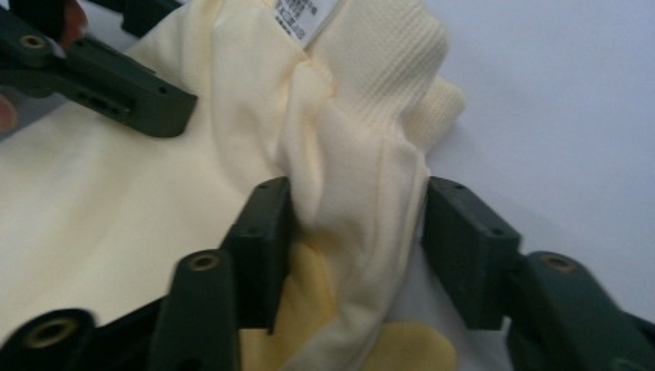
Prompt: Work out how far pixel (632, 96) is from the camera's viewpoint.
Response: 115 millimetres

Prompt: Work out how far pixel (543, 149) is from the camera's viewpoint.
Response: 114 millimetres

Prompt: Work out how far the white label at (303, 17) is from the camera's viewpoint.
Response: 103 millimetres

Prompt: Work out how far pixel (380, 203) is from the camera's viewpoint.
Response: 83 millimetres

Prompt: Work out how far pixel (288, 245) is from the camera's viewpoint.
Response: 93 millimetres

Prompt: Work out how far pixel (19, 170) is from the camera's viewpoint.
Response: 161 millimetres

